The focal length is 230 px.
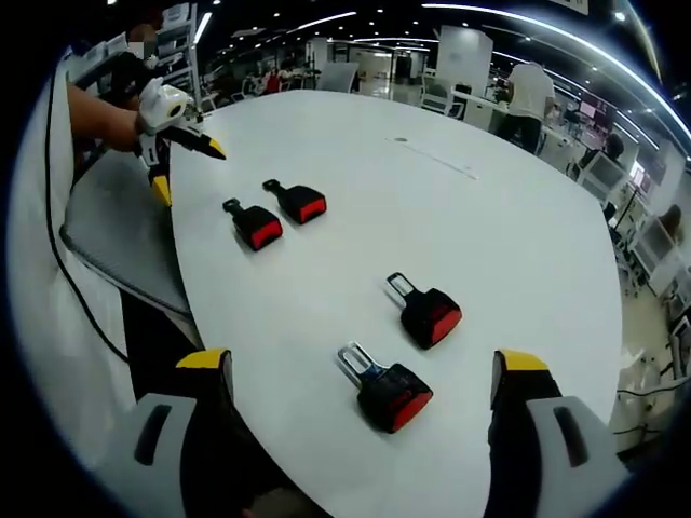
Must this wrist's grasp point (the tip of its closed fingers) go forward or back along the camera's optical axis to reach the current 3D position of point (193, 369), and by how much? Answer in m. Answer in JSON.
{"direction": "back", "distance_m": 0.064}

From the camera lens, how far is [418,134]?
0.679 meters

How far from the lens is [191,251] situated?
11.41 inches

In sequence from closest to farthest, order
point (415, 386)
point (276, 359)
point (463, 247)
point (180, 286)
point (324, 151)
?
point (415, 386)
point (276, 359)
point (180, 286)
point (463, 247)
point (324, 151)

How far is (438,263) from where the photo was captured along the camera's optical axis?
0.289m

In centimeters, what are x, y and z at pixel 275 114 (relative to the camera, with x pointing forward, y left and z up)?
(81.9, 32.9, 62.1)

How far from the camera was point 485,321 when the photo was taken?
229 millimetres

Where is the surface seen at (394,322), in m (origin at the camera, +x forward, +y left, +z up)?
(0.230, -0.045, -0.068)

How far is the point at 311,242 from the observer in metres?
0.309

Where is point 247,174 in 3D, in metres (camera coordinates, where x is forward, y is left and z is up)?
(0.454, 0.233, 0.187)

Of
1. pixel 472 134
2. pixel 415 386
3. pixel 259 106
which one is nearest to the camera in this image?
pixel 415 386

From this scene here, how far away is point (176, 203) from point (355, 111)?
2.539 feet

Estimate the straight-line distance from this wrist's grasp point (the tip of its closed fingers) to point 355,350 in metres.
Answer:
0.087

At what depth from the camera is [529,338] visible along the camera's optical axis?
20.6 centimetres

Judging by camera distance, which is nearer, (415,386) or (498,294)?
(415,386)

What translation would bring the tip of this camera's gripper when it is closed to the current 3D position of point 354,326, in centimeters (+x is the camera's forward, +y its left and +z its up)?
(10.1, 0.1, -0.9)

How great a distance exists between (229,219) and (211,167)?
29.1cm

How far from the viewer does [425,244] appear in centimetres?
31.3

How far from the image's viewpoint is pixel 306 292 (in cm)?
25.2

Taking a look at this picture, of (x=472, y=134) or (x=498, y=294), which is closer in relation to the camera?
(x=498, y=294)

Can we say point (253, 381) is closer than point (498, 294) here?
Yes

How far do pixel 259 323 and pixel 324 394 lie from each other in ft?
0.332

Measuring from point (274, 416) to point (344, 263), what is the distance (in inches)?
7.57

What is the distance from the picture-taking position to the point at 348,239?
12.41 inches

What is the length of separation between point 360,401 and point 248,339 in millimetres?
126

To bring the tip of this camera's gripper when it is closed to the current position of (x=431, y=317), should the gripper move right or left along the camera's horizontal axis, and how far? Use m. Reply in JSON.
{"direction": "right", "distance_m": 0.073}
